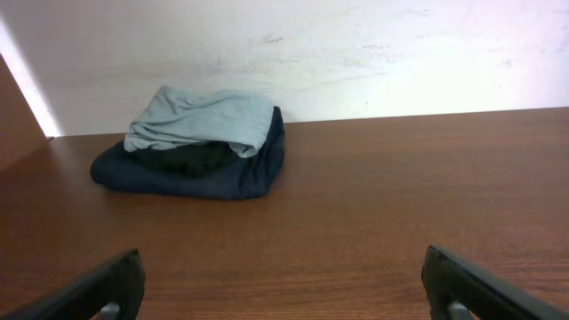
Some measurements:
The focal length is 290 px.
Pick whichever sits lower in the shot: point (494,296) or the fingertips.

In the shot, point (494,296) appears lower than the fingertips.

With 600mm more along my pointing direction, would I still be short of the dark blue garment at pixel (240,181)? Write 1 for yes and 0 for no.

0

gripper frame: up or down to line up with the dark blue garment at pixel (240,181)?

Go down.

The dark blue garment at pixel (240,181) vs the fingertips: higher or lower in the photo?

The dark blue garment at pixel (240,181) is higher in the photo.

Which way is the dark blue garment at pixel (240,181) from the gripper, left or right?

That's left.

